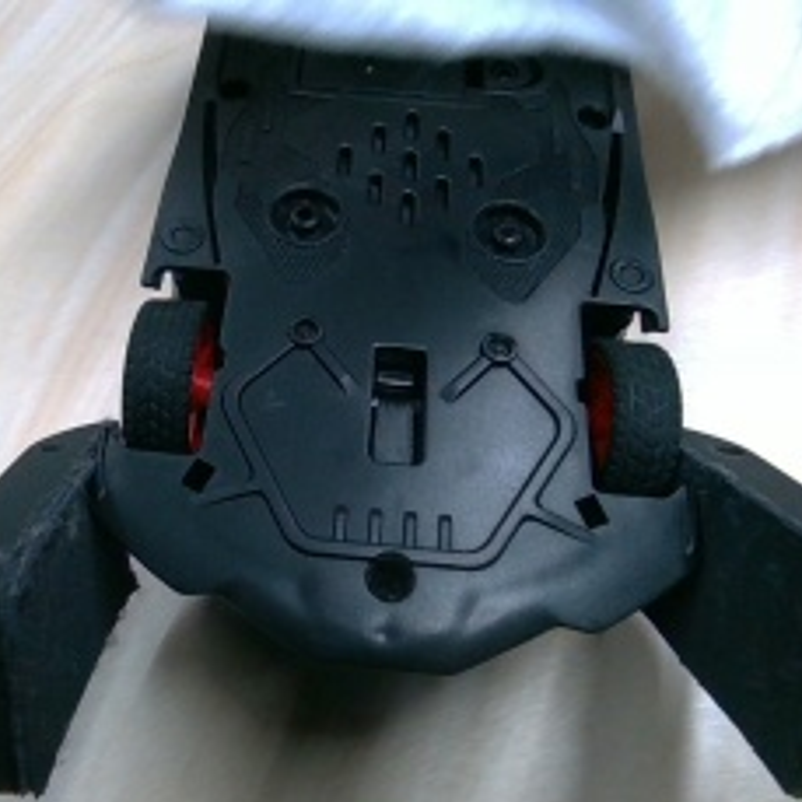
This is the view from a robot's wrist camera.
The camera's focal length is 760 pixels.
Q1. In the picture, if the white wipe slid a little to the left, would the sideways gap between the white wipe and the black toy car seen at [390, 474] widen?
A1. No

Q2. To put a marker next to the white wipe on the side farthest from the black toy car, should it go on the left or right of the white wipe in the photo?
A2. Right

